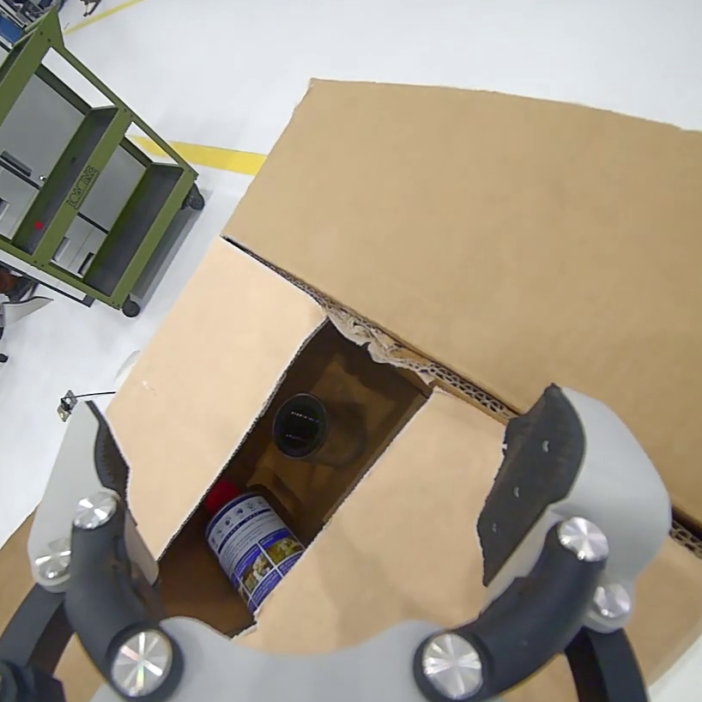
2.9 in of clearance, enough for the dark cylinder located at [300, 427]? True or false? True
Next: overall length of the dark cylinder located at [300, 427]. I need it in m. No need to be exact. It measures roughly 0.08 m.
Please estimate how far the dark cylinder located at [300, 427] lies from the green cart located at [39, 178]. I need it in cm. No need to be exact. About 175 cm.
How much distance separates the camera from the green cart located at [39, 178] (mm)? About 1510 mm.
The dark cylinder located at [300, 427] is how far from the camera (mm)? It's about 332 mm away.
